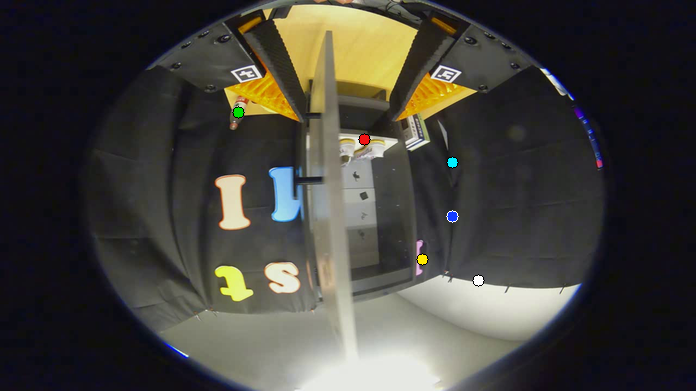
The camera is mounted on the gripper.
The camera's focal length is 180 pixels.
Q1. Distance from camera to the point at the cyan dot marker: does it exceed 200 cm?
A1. Nope

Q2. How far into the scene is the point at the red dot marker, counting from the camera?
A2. 61.8 cm

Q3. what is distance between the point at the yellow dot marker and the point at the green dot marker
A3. 145.5 cm

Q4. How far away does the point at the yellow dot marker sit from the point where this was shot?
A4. 107.4 cm

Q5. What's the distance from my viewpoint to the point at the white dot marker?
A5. 90.6 cm

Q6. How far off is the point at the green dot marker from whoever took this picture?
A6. 59.6 cm

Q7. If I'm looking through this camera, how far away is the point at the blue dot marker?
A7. 117.7 cm

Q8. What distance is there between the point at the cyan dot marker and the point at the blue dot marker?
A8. 47.1 cm

